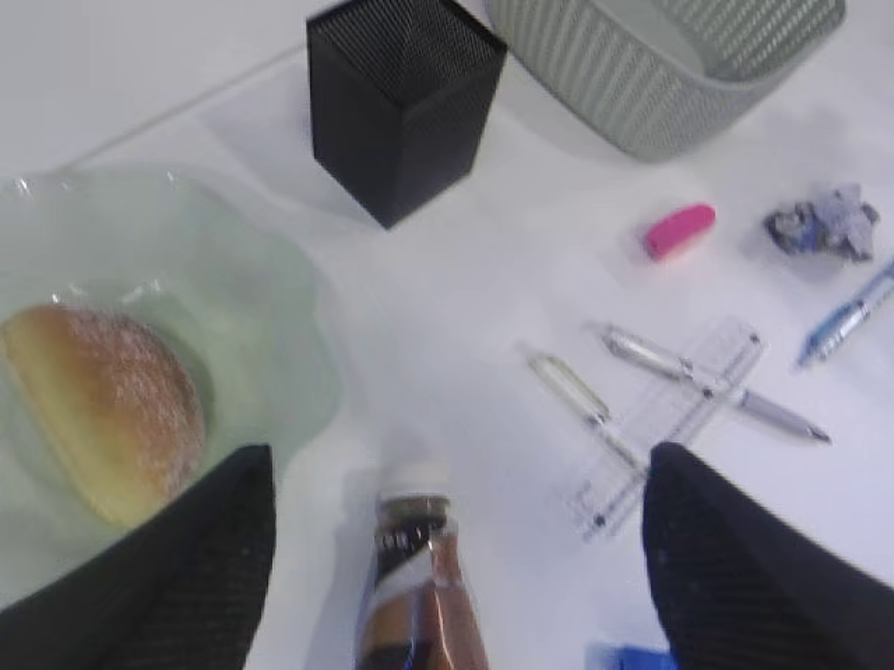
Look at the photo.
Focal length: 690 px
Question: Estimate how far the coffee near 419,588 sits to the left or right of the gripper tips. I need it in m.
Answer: That's 0.015 m to the left.

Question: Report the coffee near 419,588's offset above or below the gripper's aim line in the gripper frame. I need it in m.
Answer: Move 0.139 m down.

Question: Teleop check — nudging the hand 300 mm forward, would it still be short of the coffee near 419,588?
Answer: no

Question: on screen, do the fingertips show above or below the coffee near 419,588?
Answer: The fingertips appear above the coffee near 419,588 in the picture.

